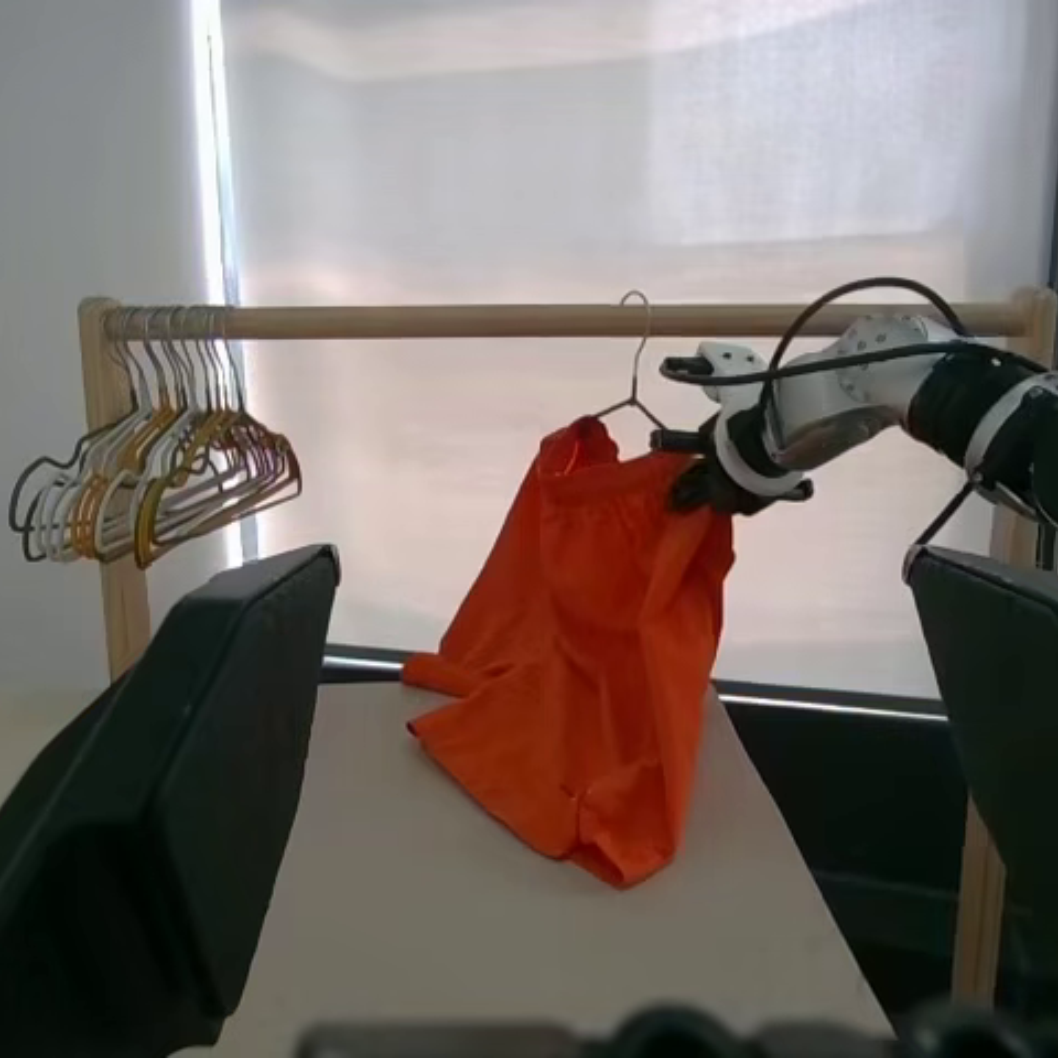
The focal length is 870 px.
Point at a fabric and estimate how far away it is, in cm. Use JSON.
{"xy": [576, 655], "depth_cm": 66.8}
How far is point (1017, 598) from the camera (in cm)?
8.3
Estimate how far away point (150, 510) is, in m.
0.66
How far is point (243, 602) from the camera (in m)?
0.08
